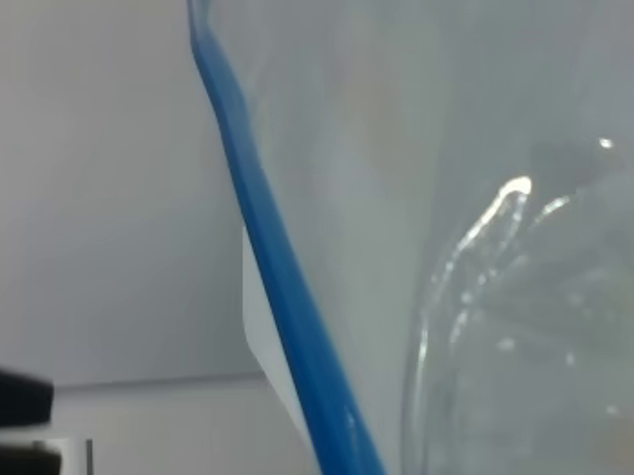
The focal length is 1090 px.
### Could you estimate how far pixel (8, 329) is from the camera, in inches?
37.2 inches

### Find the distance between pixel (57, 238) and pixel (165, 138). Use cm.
12.3 centimeters

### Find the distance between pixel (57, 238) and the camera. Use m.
0.912 meters

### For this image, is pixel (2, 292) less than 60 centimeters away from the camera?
nope

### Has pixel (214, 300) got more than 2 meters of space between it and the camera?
nope

